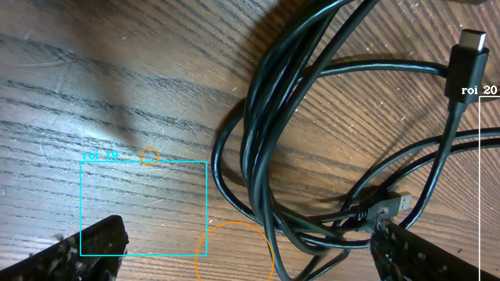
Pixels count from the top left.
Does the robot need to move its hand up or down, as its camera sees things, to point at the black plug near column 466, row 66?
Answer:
up
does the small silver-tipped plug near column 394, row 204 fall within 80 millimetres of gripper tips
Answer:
No
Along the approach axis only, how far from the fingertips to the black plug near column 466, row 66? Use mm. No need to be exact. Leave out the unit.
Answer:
38
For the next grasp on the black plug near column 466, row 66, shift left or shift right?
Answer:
right
